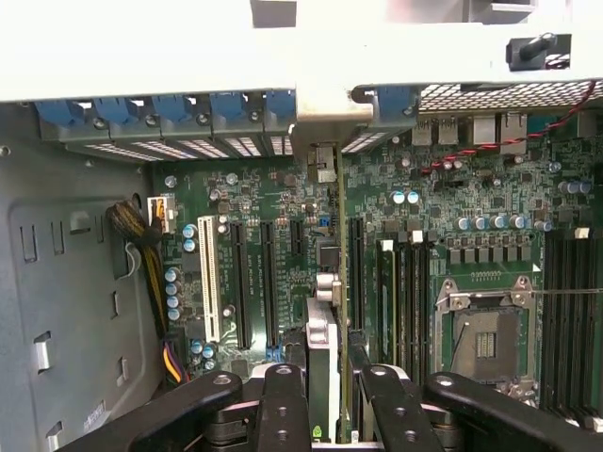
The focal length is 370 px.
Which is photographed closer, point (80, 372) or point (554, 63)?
point (554, 63)

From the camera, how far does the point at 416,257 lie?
0.26 meters

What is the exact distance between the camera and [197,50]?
10.3 centimetres

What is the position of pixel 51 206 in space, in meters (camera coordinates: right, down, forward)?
(-0.102, -0.010, 0.151)

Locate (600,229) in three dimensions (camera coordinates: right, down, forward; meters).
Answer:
(0.205, -0.001, 0.251)

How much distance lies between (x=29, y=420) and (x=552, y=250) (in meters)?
0.32

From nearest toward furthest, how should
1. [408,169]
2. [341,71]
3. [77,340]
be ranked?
1. [341,71]
2. [77,340]
3. [408,169]

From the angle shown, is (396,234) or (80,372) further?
(396,234)

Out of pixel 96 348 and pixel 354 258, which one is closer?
pixel 96 348

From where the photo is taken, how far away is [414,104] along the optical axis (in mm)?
147

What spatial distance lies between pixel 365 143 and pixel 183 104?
104mm

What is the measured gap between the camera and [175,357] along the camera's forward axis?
0.770 feet

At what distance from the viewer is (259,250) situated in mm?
260

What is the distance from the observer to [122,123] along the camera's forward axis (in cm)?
13.9

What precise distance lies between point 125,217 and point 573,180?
0.971ft

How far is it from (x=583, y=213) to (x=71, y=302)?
32.6cm

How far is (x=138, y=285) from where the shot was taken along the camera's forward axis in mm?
235

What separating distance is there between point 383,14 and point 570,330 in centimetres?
26.9

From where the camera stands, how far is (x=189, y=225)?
25.1cm

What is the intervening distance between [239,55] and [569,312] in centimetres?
29.5

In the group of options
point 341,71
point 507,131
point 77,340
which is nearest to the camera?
point 341,71

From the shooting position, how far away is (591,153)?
0.862 ft

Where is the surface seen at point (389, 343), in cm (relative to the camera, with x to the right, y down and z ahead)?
(6.4, 8.1, 26.7)
